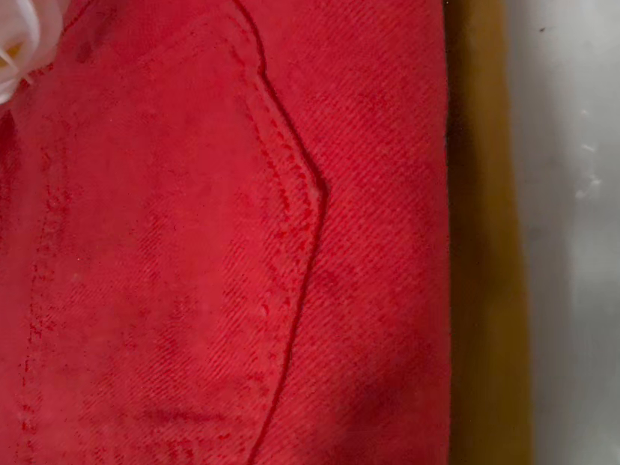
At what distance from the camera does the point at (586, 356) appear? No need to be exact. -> Looks like 12 centimeters.
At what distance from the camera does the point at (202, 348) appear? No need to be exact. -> Looks like 13 centimeters.
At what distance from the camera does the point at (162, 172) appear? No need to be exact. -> Looks like 16 centimeters.
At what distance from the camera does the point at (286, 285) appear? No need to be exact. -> Looks like 12 centimeters.
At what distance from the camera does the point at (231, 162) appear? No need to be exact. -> Looks like 13 centimeters.
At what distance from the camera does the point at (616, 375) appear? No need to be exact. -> Looks like 12 centimeters.
